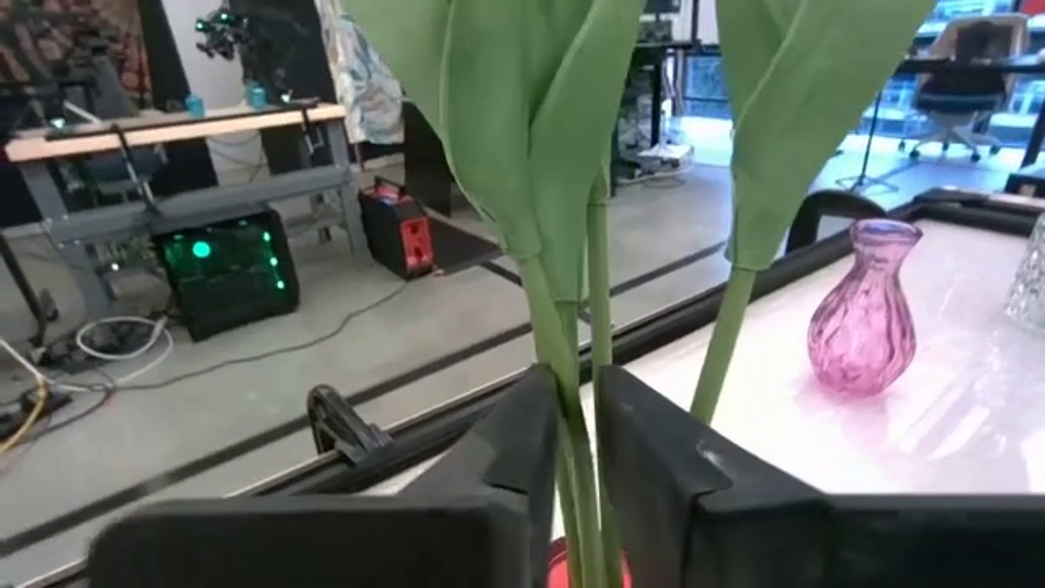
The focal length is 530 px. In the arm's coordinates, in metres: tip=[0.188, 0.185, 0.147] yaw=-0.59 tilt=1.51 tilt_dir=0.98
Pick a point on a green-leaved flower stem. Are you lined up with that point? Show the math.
Green-leaved flower stem: at (742, 276)
Spot straight below the gripper: (576, 391)
Offset right in the image ≈ 0.034 m
Offset up in the image ≈ 0.007 m
Image right, in the arm's axes = (cos(yaw), sin(yaw)) = (cos(-0.59), sin(-0.59)) = (0.831, -0.556)
Image up, in the arm's axes = (-sin(yaw), cos(yaw)) = (0.556, 0.831)
Move = offset right × image right + offset up × image up = 0.034 × (0.831, -0.556) + 0.007 × (0.556, 0.831) = (0.032, -0.013) m
Target = tip + move = (0.188, 0.185) + (0.032, -0.013) = (0.220, 0.172) m
Length of the move = √(0.032² + (-0.013)²) = 0.035 m
Lined up (within 0.02 m)? 0.035 ≥ 0.02, so no
